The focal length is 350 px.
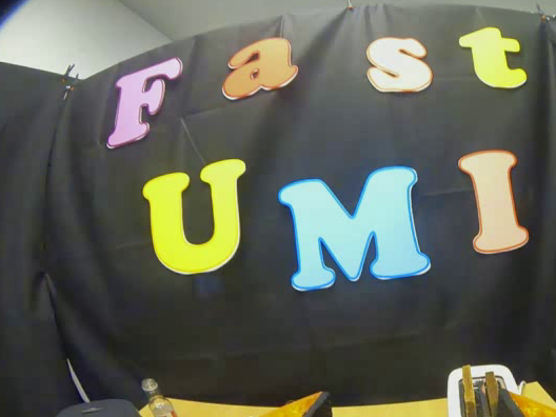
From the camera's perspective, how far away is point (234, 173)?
0.905m

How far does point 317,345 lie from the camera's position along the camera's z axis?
0.782m

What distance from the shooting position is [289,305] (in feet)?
2.679

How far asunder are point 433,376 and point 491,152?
0.708 metres

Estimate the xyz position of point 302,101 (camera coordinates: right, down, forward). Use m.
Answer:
(0.047, -0.336, 0.906)

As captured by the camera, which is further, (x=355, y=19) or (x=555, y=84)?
(x=355, y=19)

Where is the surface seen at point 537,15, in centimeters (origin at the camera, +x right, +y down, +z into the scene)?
(82.8, -91.3, 80.7)

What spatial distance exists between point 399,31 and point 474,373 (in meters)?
1.092

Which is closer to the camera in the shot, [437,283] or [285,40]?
[437,283]

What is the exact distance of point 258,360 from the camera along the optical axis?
0.819 meters

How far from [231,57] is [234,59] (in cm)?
2.0

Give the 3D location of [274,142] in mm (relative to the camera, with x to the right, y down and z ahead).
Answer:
(-19, -198, 900)

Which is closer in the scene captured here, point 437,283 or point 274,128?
point 437,283

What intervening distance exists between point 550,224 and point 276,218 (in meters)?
0.734

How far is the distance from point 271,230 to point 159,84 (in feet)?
2.329

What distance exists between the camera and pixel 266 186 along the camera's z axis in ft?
2.887

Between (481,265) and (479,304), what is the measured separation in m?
0.116

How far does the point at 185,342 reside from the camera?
2.903 ft

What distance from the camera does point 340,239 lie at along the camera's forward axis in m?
0.804

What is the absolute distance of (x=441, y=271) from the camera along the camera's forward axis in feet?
2.413

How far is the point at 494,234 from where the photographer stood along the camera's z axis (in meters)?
0.719
